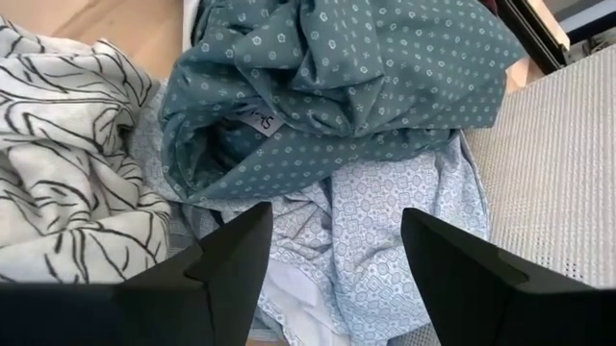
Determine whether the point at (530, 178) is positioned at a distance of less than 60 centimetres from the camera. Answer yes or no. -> Yes
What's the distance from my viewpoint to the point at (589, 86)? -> Approx. 26.6 centimetres
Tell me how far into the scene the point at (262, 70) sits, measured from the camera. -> Approx. 12.7 centimetres
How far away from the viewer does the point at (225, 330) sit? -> Approx. 6.6 centimetres
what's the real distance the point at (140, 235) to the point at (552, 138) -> Approx. 32.3 centimetres
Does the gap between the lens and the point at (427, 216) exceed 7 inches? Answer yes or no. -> No
